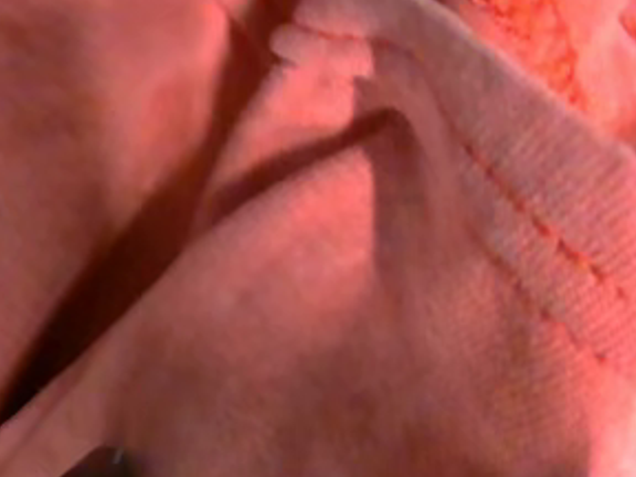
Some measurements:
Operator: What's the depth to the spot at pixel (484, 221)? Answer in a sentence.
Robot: The spot at pixel (484, 221) sits 76 mm from the camera.
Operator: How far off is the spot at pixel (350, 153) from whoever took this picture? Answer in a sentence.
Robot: The spot at pixel (350, 153) has a depth from the camera of 85 mm.
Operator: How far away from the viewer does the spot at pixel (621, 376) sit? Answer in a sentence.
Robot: Along the camera's viewing axis, the spot at pixel (621, 376) is 75 mm out.
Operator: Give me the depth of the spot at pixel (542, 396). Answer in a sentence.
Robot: The picture puts the spot at pixel (542, 396) at a depth of 77 mm.
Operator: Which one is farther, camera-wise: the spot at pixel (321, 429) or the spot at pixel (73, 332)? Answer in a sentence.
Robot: Of the spot at pixel (321, 429) and the spot at pixel (73, 332), the more remote from the camera is the spot at pixel (73, 332).
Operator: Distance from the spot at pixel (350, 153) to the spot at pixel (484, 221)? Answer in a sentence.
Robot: The direct distance between the spot at pixel (484, 221) and the spot at pixel (350, 153) works out to 18 mm.
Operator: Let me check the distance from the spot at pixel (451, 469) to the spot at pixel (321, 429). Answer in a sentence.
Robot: The actual distance between the spot at pixel (451, 469) and the spot at pixel (321, 429) is close to 15 mm.
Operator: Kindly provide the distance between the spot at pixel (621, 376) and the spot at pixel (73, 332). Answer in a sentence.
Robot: The Euclidean distance from the spot at pixel (621, 376) to the spot at pixel (73, 332) measures 78 mm.
